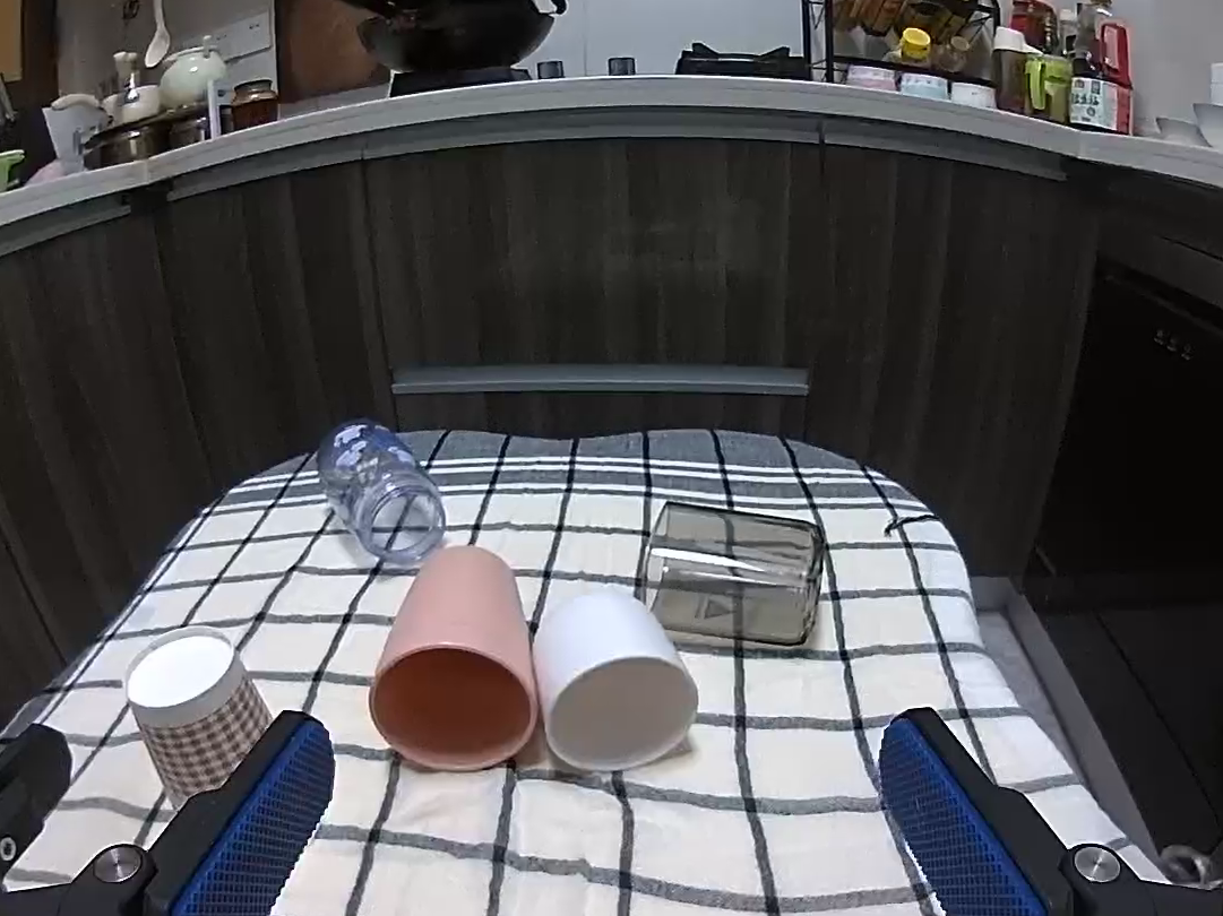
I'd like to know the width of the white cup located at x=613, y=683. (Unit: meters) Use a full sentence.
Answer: Width-wise, the white cup located at x=613, y=683 comes in at 0.062 m.
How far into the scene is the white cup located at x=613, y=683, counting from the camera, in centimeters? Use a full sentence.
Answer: The distance between the lens and the white cup located at x=613, y=683 is 27.7 cm.
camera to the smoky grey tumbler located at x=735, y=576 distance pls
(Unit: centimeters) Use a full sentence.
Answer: The distance between the lens and the smoky grey tumbler located at x=735, y=576 is 35.8 cm.
